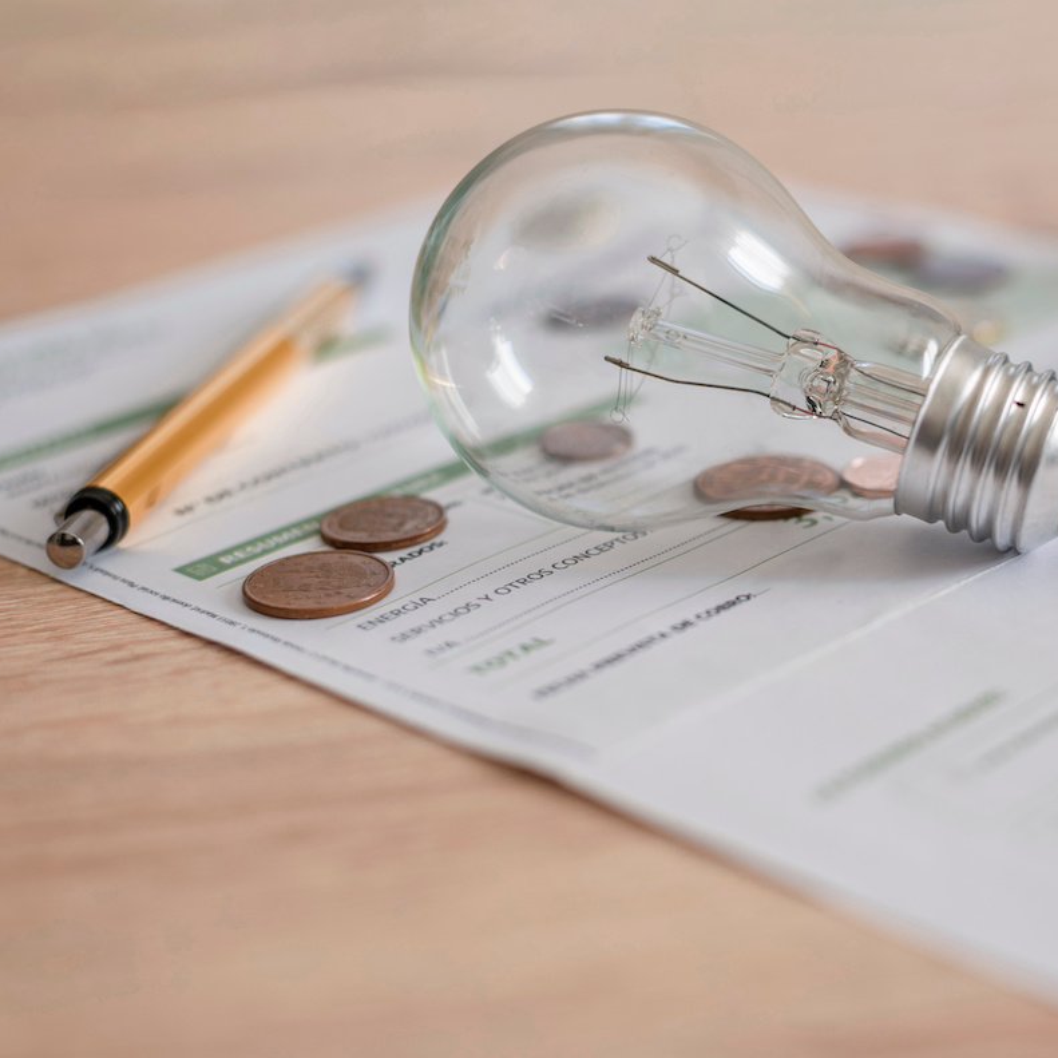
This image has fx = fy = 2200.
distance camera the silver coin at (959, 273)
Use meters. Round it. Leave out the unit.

0.43

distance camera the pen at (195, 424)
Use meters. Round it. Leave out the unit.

0.35

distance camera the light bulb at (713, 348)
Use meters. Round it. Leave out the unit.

0.32

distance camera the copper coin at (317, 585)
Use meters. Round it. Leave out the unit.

0.31

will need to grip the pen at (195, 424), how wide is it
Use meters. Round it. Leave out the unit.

0.01

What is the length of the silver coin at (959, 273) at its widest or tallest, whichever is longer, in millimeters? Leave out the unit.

19

